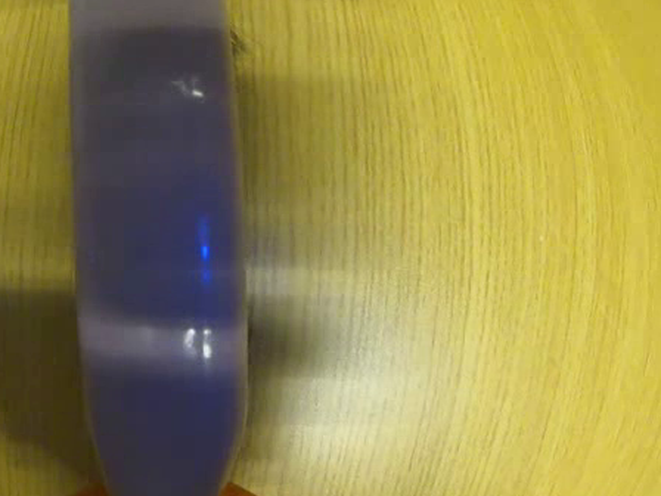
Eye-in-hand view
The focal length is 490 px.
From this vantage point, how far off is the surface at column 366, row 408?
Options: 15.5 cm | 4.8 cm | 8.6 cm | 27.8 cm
15.5 cm
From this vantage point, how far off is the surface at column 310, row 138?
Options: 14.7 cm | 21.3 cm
14.7 cm
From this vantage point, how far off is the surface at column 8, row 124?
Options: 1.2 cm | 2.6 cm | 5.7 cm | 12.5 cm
12.5 cm
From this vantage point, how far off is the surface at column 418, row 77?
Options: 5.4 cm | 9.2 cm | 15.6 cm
15.6 cm
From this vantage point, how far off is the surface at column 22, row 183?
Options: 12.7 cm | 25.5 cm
12.7 cm
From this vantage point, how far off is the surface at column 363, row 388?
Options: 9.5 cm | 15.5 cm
15.5 cm
